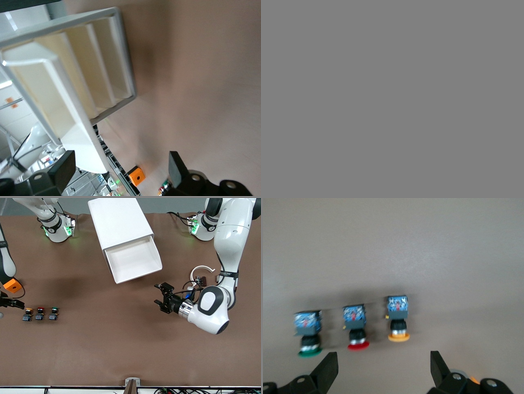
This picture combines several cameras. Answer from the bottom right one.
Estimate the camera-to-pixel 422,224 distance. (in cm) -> 28.7 cm
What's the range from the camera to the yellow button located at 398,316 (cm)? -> 27.8 cm
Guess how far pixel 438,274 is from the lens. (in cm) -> 29.9 cm
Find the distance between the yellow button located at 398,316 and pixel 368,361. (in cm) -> 11.7 cm
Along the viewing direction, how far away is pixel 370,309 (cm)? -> 30.3 cm
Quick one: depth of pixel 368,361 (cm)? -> 31.5 cm
